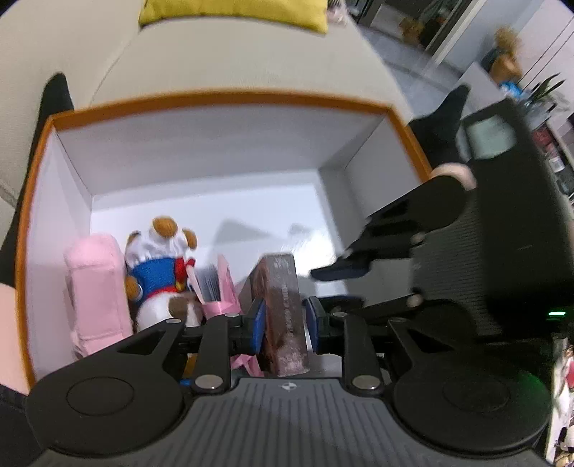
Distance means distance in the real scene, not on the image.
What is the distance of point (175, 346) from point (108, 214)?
19.4cm

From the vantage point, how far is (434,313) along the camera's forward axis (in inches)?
4.74

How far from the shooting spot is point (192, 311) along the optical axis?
0.504 ft

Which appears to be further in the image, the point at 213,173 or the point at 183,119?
the point at 213,173

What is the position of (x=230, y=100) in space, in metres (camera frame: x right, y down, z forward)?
(-0.041, -0.100, 0.170)

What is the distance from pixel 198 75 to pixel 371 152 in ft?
0.91

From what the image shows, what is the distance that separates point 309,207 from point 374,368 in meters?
0.22

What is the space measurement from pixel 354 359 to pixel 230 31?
22.23 inches

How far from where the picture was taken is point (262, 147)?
23.4 cm

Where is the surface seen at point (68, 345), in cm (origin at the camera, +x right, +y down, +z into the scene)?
(-12.3, 5.8, 10.5)

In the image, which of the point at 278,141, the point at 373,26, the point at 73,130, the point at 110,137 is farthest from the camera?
the point at 373,26

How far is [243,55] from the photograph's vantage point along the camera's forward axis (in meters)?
0.37

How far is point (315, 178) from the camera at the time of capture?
0.29m

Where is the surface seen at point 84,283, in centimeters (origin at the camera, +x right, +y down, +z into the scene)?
(-10.9, 2.2, 11.4)

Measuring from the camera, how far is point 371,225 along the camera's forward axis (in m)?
0.19

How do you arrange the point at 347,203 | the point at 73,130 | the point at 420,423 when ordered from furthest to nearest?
1. the point at 347,203
2. the point at 73,130
3. the point at 420,423

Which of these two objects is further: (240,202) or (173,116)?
(240,202)

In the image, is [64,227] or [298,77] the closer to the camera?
[64,227]

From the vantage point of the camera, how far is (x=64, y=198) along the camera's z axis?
0.14 metres

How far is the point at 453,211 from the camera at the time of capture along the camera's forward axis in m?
0.14

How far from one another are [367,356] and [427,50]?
3.12m

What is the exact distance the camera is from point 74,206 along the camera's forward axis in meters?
0.17

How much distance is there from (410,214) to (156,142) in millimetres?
193
